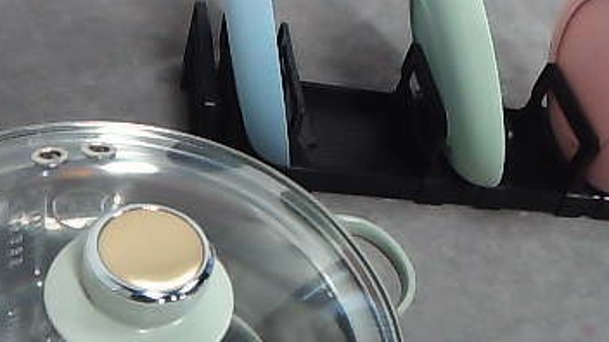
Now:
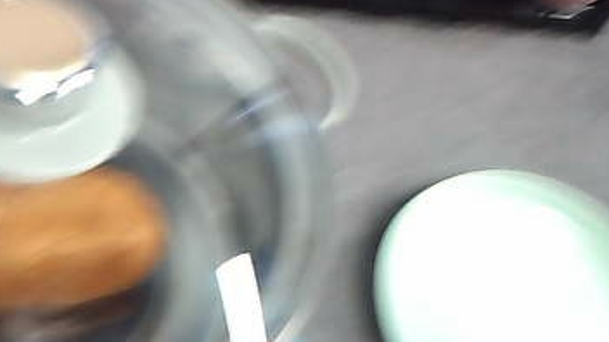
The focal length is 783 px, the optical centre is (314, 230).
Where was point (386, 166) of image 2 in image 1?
out of view
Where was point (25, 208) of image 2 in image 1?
out of view
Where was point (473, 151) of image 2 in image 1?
[530, 330]
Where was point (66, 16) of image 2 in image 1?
[186, 228]
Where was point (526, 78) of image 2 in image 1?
[580, 259]
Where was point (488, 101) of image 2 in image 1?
[544, 281]
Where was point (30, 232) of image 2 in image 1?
out of view
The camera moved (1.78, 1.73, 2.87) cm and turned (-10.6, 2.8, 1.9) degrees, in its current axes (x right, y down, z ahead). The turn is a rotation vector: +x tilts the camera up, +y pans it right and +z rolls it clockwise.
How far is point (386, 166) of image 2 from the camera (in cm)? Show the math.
Match in image 1: out of view, so can't triangulate
Depth ≈ 53.1 cm
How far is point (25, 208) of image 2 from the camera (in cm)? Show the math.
Match in image 1: out of view, so can't triangulate
Depth ≈ 31.9 cm
